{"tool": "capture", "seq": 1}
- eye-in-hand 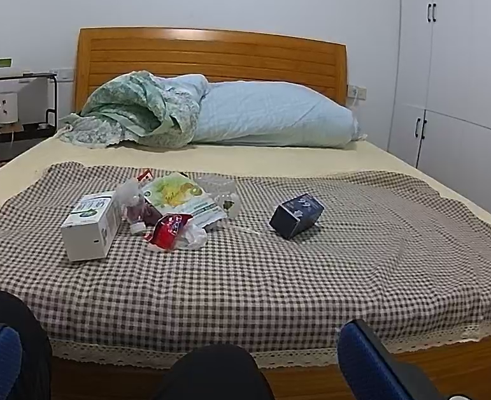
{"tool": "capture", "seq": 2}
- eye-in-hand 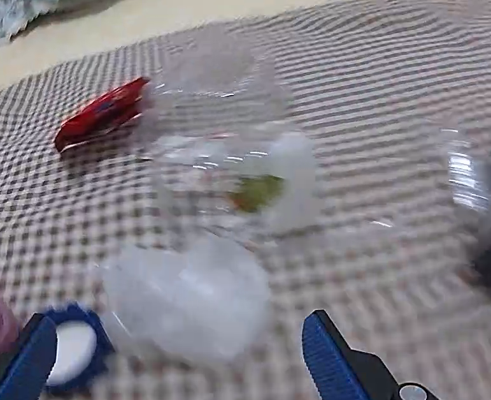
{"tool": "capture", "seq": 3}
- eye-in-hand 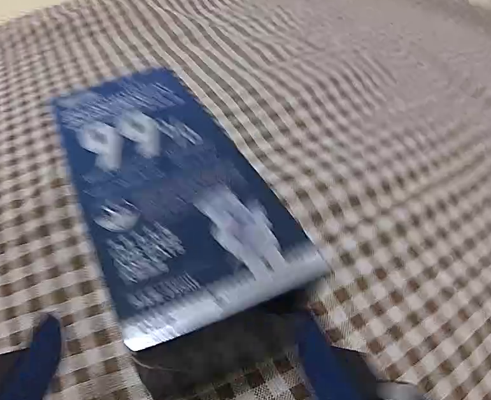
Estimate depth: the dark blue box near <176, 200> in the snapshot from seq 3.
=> 0.12 metres
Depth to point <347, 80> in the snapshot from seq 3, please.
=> 0.28 metres
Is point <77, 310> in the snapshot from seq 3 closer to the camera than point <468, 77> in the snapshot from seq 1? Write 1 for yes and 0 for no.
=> 1
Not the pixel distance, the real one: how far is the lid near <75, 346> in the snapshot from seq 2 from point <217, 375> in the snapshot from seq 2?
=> 0.08 metres
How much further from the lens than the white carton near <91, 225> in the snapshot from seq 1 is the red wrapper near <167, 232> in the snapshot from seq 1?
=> 0.11 metres
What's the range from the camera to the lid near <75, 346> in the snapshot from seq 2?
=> 0.19 metres
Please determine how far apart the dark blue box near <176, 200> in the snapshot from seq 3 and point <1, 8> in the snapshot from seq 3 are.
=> 0.51 metres
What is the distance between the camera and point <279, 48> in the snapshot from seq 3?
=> 0.31 metres
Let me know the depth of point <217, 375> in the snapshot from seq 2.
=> 0.18 metres
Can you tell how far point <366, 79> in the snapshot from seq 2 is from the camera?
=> 0.36 metres
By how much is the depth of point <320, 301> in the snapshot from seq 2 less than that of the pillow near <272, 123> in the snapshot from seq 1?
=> 1.61 metres
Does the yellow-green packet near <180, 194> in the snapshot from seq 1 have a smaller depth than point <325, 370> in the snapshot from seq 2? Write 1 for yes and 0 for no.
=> 0
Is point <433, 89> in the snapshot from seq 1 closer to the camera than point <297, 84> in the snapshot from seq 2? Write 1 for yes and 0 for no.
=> 0
